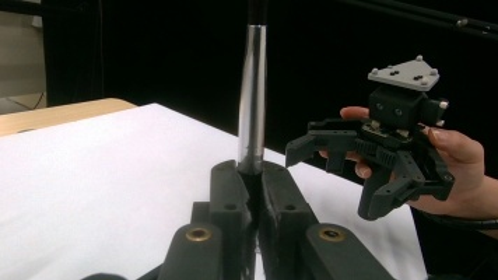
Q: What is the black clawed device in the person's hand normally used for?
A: Gripping and holding objects
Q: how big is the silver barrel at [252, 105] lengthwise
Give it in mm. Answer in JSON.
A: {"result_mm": 43}
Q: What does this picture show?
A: A black gripper holds a shiny metal rod above a white tabletop, while a person's hand at the right holds up another black gripper-like device against a dark background.
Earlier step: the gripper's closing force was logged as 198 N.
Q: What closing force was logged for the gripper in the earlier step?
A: 198 N
